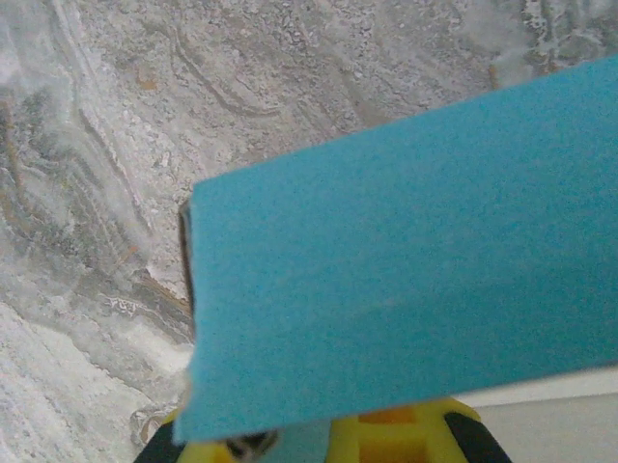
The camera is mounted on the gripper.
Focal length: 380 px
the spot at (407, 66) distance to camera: 12.9 centimeters
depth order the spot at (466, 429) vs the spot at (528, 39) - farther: the spot at (528, 39)
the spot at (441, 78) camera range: 12.7 centimeters
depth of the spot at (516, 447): 13.1 centimeters
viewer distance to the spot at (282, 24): 13.6 centimeters
